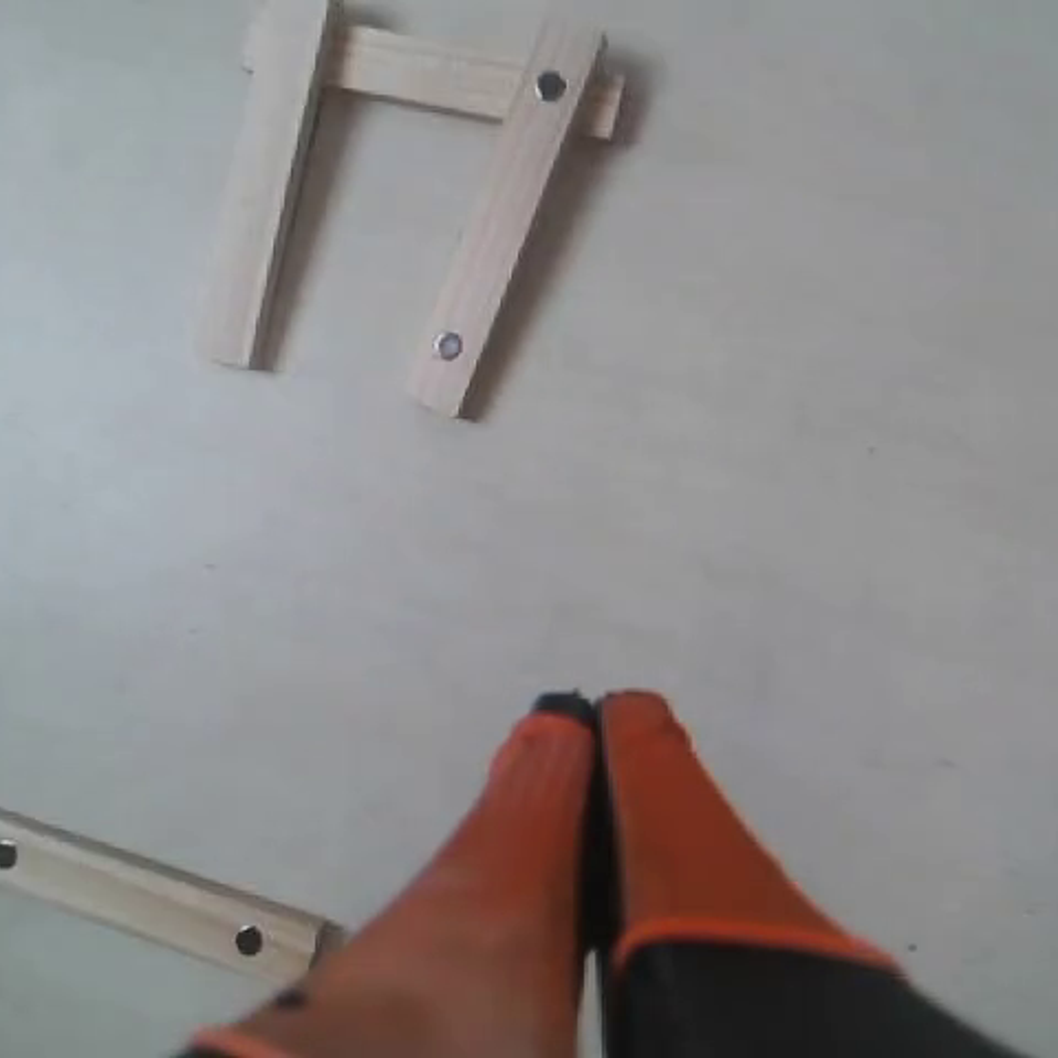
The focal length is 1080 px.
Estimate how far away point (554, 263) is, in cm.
29.7
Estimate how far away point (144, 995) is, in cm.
29.8
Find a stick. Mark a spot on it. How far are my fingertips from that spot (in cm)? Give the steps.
Where the fingertips would meet: at (600, 773), depth ≈ 12.0 cm
Stick: at (135, 889), depth ≈ 29.7 cm
Forward = object depth − fingertip depth = 29.7 − 12.0 = 17.7 cm
Right of the fingertips ≈ -12.7 cm
Down from the fingertips ≈ 7.8 cm
Total distance = √(forward² + right² + down²) = √(17.7² + (-12.7)² + 7.8²) = 23.1 cm
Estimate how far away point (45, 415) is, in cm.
31.4
